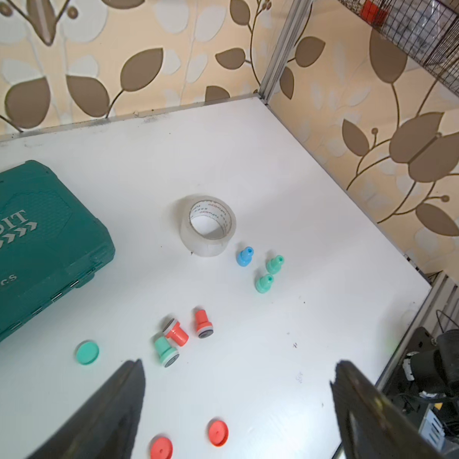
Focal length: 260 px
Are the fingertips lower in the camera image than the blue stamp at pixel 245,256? yes
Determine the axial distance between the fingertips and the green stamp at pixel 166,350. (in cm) 18.2
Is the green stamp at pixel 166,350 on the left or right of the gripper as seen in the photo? left
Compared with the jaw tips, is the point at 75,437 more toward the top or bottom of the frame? bottom
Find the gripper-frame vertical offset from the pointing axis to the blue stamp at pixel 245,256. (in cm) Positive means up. -16.4
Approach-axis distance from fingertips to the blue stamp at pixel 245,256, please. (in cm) 33.2
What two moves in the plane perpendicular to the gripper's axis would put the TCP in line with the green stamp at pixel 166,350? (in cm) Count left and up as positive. [10.0, -21.2]
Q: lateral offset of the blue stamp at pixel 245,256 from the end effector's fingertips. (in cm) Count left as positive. -1.1
